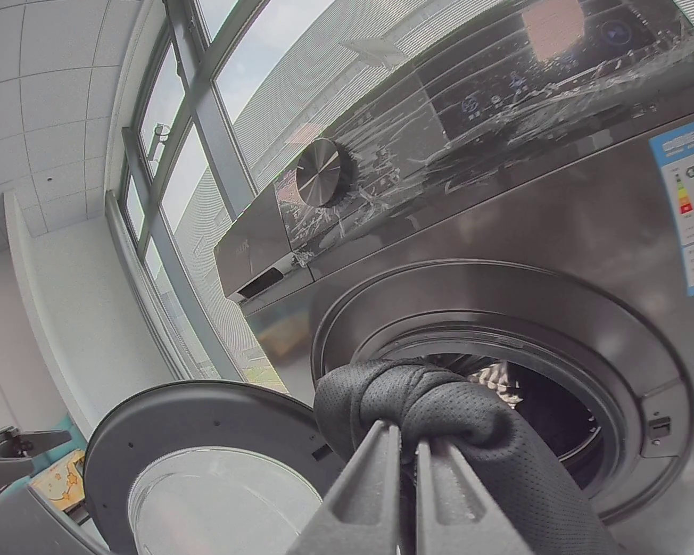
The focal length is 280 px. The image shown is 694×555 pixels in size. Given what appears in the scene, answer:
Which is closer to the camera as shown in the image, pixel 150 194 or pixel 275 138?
pixel 275 138

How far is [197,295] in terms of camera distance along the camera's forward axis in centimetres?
243.5

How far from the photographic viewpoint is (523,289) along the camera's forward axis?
0.176 meters

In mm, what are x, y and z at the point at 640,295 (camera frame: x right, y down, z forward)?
(190, 13, 118)

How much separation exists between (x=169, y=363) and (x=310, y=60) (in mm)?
3623

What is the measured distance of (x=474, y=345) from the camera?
0.213 metres

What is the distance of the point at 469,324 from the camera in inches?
8.60

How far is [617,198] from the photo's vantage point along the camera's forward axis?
112 millimetres

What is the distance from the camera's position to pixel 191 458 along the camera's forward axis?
12.03 inches

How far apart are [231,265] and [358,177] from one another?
25.9 centimetres

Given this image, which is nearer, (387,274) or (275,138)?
(387,274)

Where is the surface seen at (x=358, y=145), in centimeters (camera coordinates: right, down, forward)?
(0.7, -10.6, 21.0)

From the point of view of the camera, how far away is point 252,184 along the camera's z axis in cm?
137.6

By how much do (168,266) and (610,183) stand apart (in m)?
2.936

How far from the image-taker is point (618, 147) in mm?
102

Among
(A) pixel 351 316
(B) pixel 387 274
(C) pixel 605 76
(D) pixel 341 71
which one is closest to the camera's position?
(C) pixel 605 76

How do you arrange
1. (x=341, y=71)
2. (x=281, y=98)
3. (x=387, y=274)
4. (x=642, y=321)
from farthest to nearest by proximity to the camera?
(x=281, y=98)
(x=341, y=71)
(x=387, y=274)
(x=642, y=321)

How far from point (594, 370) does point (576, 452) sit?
0.716ft

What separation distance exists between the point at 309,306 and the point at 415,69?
257 mm

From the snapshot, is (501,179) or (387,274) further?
(387,274)

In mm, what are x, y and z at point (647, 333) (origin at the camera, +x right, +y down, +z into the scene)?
(208, 42, 121)

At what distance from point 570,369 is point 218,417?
39.1cm

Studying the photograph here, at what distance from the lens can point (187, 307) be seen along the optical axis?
2.397 meters
